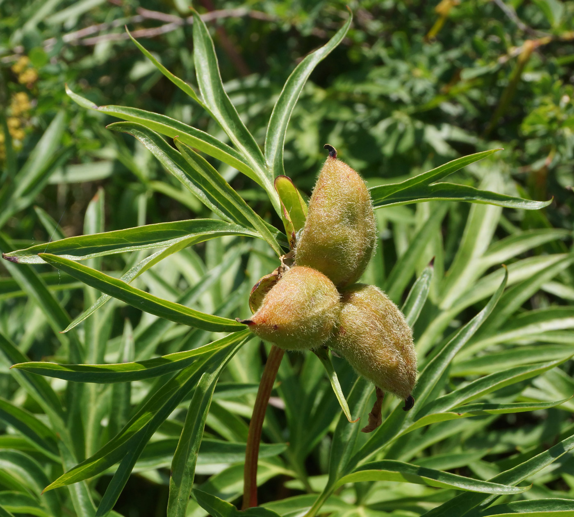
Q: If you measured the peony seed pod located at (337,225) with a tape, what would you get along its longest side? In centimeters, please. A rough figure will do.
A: 3 cm.
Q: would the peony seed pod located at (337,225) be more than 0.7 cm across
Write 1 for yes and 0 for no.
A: 1
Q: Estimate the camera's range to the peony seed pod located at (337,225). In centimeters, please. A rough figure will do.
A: 19 cm.
